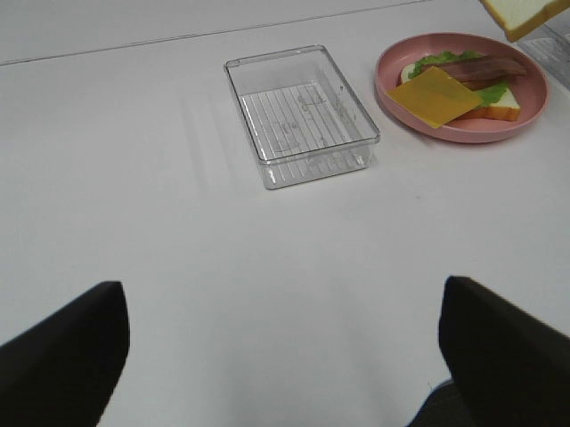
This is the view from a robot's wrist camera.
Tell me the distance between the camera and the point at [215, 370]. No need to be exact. 14 in
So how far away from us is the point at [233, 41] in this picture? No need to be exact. 27 in
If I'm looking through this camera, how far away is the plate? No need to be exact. 20 in
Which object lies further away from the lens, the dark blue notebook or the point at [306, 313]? There isn't a dark blue notebook in this view.
